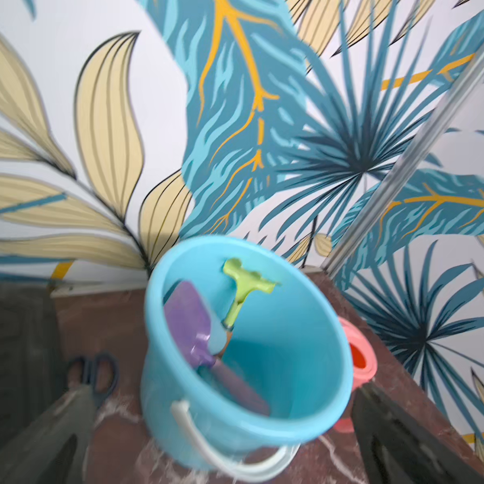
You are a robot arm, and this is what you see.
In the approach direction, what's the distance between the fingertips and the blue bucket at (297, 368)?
~16.6 centimeters.
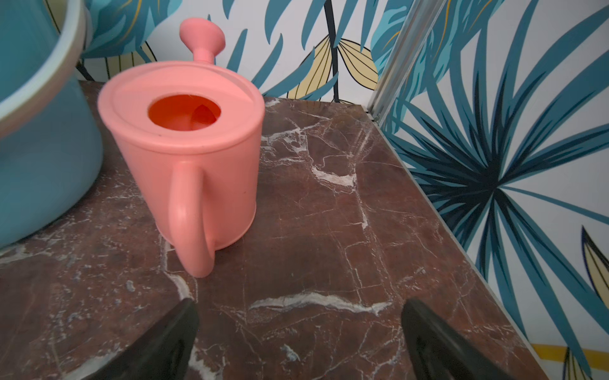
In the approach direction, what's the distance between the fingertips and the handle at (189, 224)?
~2.6 centimeters.
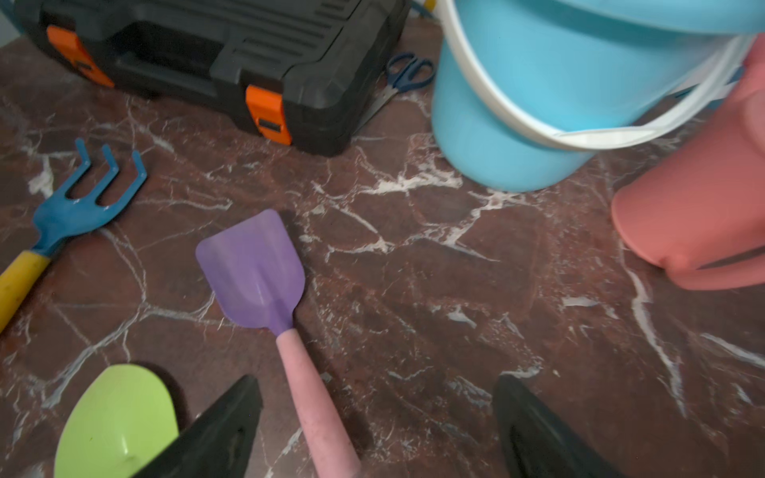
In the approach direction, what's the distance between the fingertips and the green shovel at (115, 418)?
~5.2 centimeters.
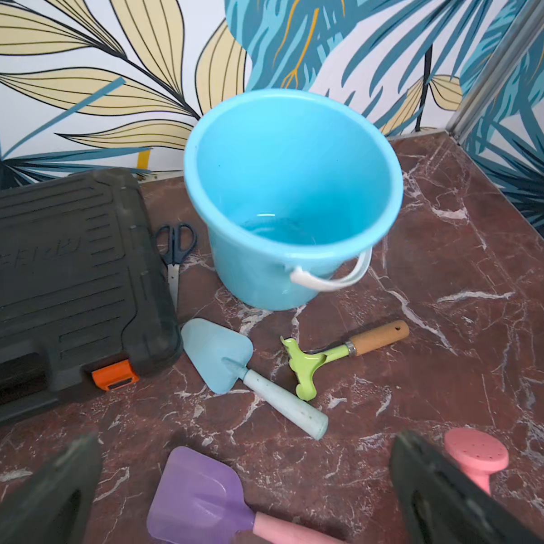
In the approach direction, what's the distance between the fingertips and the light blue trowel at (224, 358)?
~22.6 centimeters.
